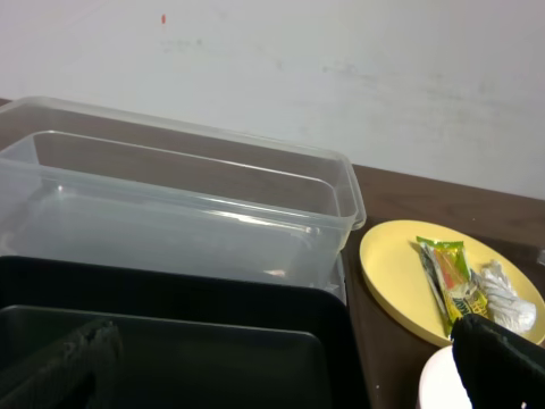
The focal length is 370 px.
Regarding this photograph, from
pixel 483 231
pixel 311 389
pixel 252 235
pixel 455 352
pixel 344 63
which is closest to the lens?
pixel 455 352

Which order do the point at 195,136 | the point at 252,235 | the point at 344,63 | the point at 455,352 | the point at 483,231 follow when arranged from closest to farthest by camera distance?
the point at 455,352 < the point at 252,235 < the point at 195,136 < the point at 483,231 < the point at 344,63

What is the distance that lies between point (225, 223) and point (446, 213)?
0.368 m

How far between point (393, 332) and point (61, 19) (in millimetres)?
598

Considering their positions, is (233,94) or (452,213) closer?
(452,213)

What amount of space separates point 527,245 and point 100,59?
2.157 ft

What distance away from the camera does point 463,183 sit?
2.012 feet

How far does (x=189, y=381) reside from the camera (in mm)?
251

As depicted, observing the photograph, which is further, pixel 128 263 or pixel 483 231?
pixel 483 231

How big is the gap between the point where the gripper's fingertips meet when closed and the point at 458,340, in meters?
0.044

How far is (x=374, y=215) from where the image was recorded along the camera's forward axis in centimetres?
47.9

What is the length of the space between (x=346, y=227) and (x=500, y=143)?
450 mm

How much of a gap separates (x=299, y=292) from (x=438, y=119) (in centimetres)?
41.5

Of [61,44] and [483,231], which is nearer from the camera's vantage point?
[483,231]

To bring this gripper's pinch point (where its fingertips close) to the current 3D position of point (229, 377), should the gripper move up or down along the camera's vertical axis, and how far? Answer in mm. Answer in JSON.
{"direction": "down", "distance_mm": 87}

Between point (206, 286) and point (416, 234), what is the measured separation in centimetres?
26.2

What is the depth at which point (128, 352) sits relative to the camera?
0.263 meters

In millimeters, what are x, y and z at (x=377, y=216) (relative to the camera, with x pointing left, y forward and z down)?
(-137, 478, 16)

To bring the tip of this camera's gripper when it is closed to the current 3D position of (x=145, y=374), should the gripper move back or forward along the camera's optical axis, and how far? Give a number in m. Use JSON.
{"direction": "forward", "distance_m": 0.156}

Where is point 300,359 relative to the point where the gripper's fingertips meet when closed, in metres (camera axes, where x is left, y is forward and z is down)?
(-0.019, 0.184, 0.084)

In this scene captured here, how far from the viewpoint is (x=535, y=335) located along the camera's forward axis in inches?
12.26

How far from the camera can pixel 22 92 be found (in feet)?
1.958

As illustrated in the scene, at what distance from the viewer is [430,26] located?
50.1 centimetres

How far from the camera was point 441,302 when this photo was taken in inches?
13.69

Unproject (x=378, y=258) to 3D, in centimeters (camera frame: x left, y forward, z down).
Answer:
(-11.2, 38.5, 5.7)

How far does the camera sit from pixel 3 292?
0.274 m

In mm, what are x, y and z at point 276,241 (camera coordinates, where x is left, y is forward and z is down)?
(-3, 296, 30)
